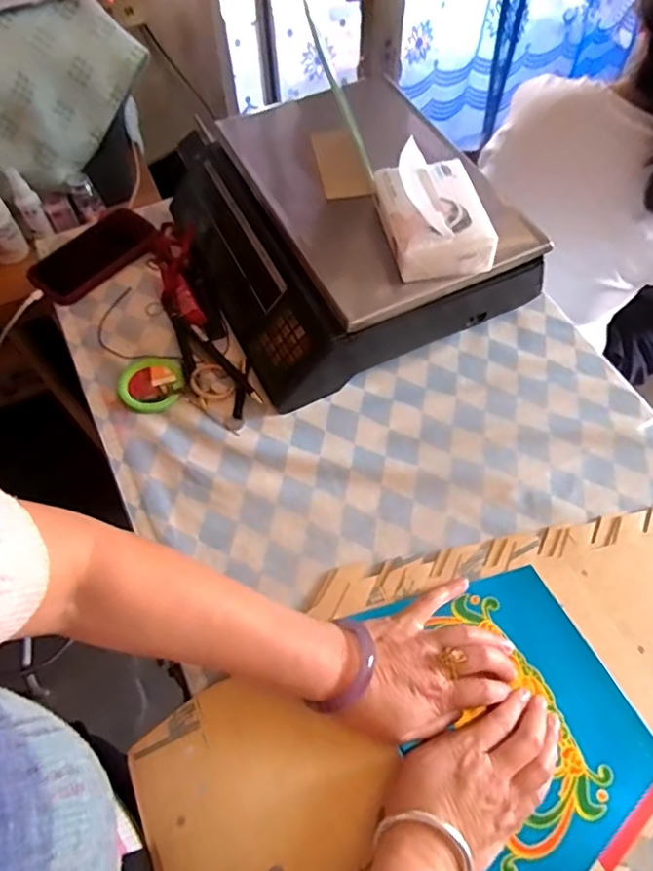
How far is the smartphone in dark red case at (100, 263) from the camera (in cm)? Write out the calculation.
Endpoints: (42, 292), (146, 220)
Real span ≈ 15.8 cm
Apparent span = √((146 − 42)² + (292 − 220)²) = 126 px
Focal length ≈ 570 px
Depth = focal length × real span ÷ apparent span = 570 × 15.8 ÷ 126 = 71.5 cm
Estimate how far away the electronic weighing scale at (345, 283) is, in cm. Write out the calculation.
Endpoints: (249, 368), (542, 233)
Real span ≈ 36.7 cm
Apparent span = √((542 − 249)² + (368 − 233)²) = 323 px
Depth = focal length × real span ÷ apparent span = 570 × 36.7 ÷ 323 = 64.8 cm
